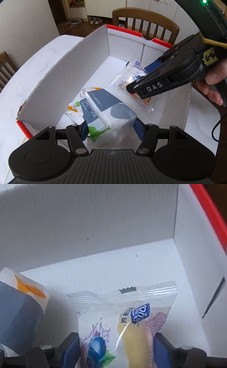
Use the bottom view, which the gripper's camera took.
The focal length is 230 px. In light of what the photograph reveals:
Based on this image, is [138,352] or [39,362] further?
[138,352]

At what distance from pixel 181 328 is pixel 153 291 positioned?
8.1 centimetres

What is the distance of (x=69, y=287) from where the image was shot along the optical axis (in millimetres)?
241

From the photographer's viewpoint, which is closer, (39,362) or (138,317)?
(39,362)

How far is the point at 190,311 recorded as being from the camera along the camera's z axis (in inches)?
8.31

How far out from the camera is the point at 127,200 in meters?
0.20

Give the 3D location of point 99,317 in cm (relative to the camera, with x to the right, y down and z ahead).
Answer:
(-0.9, 2.6, 14.0)

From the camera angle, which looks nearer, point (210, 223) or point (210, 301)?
point (210, 223)

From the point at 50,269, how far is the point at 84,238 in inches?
2.21

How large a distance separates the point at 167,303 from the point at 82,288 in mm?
118

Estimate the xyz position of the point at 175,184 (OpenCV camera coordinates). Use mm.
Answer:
(54, -81, 189)

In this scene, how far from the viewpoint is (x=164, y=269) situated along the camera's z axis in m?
0.24

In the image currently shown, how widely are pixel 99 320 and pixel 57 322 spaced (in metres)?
0.10

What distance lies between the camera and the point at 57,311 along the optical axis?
0.23 m

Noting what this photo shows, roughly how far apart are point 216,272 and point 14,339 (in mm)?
149

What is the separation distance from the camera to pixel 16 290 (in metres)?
0.17

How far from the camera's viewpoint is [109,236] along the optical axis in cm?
23.8

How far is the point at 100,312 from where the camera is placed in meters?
0.14

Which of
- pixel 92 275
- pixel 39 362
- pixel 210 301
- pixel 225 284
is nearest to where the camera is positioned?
pixel 39 362

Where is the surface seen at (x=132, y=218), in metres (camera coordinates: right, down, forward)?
(0.018, -0.056, 0.221)

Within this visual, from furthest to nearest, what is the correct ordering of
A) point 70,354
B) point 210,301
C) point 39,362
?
point 210,301 > point 70,354 > point 39,362

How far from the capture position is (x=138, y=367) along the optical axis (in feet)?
0.40

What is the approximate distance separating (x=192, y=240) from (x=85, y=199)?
0.10m
